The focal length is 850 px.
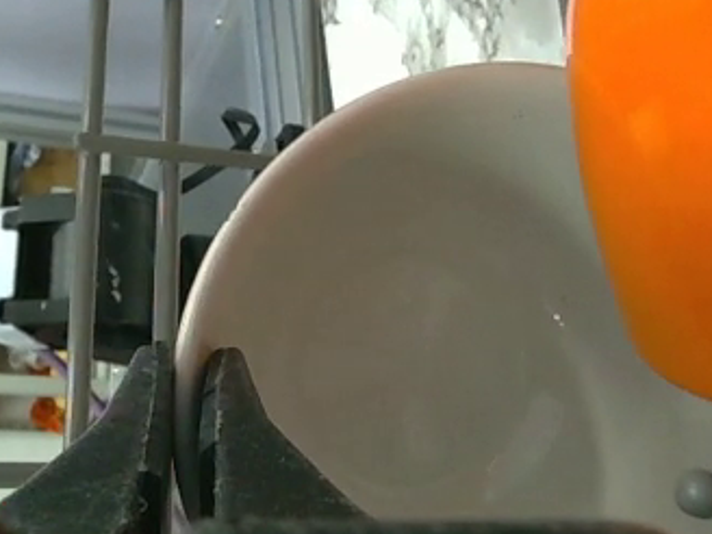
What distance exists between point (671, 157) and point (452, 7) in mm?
294

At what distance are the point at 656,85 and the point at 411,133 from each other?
0.07 metres

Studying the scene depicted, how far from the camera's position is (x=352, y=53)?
444 mm

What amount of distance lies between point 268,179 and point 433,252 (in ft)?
0.14

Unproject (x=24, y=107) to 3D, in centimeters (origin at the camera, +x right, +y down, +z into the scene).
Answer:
(-29.0, -14.1, 71.4)

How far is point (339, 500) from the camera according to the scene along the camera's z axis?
8.4 centimetres

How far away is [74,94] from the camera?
0.73m

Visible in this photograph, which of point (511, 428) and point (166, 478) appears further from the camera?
point (511, 428)

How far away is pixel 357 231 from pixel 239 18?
19.80 inches

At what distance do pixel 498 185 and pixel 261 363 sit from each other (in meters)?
0.06

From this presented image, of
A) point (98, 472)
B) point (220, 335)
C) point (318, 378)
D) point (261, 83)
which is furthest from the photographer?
point (261, 83)

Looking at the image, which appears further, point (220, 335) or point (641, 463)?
point (641, 463)

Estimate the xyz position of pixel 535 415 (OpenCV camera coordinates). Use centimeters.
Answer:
(3.6, 3.0, 17.9)

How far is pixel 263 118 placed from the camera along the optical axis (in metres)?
0.56

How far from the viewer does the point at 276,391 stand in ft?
0.51

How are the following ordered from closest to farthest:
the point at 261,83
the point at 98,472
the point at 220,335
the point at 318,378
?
the point at 98,472 → the point at 220,335 → the point at 318,378 → the point at 261,83

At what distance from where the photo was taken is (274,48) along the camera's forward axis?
1.825ft

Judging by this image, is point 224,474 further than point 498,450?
No

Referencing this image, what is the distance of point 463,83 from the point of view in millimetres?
148

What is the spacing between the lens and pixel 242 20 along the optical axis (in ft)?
2.01

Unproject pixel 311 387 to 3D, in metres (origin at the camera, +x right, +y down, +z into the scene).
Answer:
(-0.009, 0.023, 0.162)

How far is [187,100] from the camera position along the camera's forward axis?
2.435ft

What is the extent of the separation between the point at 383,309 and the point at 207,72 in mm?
561
